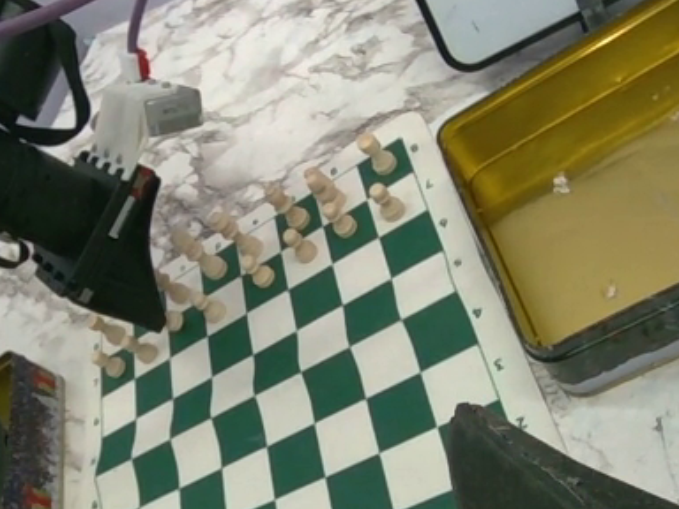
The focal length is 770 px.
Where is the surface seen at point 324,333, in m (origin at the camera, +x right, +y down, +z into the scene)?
(-0.011, 0.052, 0.501)

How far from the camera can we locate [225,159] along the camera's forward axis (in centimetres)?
67.1

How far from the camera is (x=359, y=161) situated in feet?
1.877

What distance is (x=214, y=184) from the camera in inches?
25.92

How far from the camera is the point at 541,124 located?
0.482 m

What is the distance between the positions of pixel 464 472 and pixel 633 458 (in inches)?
10.21

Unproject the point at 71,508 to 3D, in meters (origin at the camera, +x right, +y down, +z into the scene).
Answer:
(-0.202, 0.191, 0.546)

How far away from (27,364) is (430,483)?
0.364m

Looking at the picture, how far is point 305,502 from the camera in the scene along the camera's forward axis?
0.442 metres

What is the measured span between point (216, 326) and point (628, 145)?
11.65 inches

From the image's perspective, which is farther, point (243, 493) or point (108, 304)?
point (108, 304)

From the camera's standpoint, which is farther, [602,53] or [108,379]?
[108,379]

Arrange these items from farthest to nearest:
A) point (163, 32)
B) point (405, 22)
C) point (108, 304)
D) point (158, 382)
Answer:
1. point (163, 32)
2. point (405, 22)
3. point (158, 382)
4. point (108, 304)

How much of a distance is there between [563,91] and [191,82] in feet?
1.374

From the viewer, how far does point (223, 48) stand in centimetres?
77.0

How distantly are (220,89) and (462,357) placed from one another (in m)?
0.409

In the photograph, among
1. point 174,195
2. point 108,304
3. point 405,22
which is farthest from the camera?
point 174,195

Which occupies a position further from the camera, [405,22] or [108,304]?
[405,22]

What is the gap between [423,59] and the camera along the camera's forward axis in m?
0.596

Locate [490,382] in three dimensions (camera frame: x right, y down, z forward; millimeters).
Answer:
(81, 70, 423)

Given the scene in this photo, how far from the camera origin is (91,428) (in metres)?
0.580

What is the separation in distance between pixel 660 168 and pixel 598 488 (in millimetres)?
372

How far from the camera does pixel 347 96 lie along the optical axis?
0.622m
